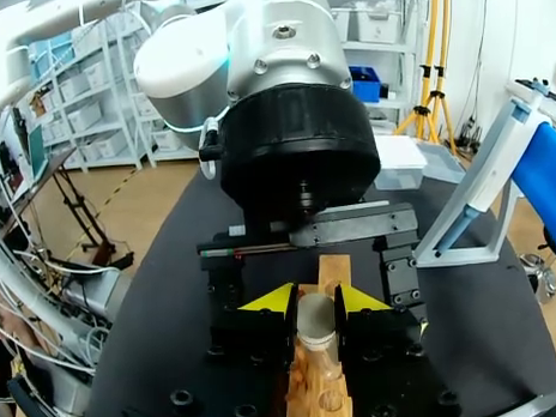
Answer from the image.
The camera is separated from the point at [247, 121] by 8.7 centimeters.
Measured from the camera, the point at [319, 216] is 13.7 centimeters away.
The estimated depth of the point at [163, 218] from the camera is 173.0 centimeters.
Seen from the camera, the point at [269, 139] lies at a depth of 8.0 centimeters.
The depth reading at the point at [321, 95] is 8.3 centimeters.
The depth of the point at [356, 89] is 147.1 centimeters.
